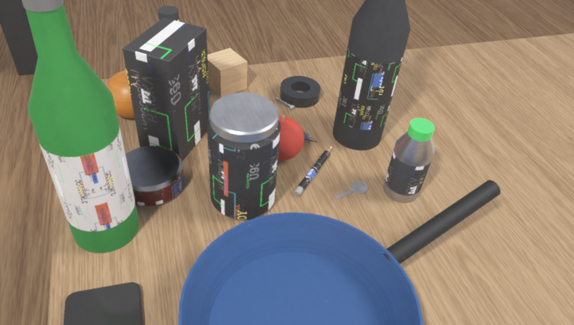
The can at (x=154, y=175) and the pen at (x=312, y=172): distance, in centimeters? 21.1
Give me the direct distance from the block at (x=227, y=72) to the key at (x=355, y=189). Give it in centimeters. 28.7
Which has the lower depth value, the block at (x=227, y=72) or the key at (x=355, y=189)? key
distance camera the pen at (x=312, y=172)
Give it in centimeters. 66.5
